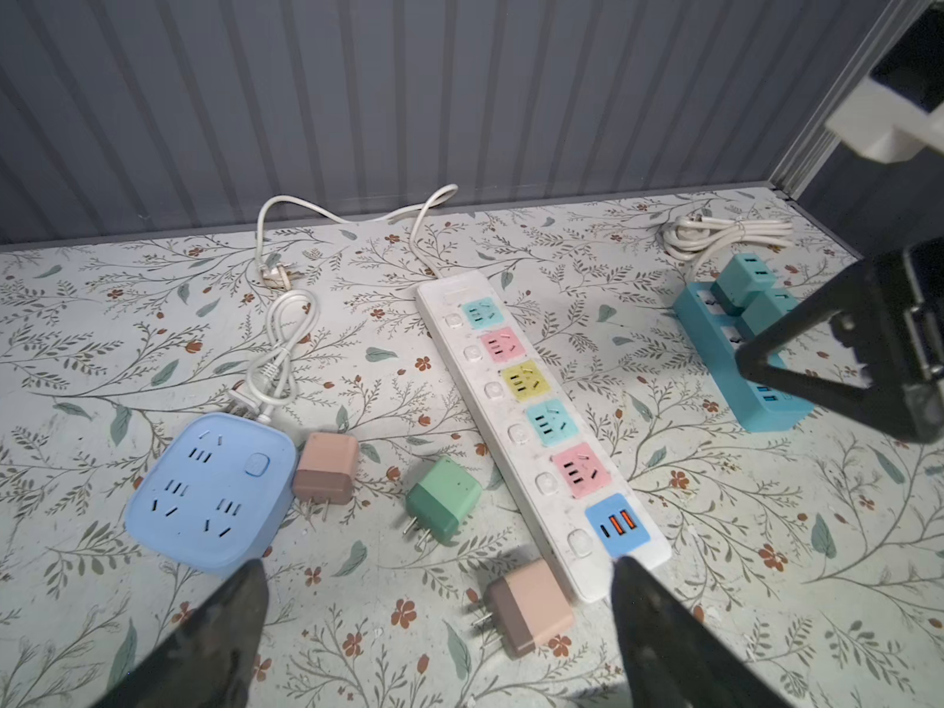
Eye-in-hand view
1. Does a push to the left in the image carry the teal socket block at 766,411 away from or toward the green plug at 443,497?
Toward
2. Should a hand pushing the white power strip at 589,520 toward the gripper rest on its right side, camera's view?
Yes
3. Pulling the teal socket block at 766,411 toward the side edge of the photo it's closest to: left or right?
Right
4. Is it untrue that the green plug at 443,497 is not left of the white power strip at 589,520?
Yes
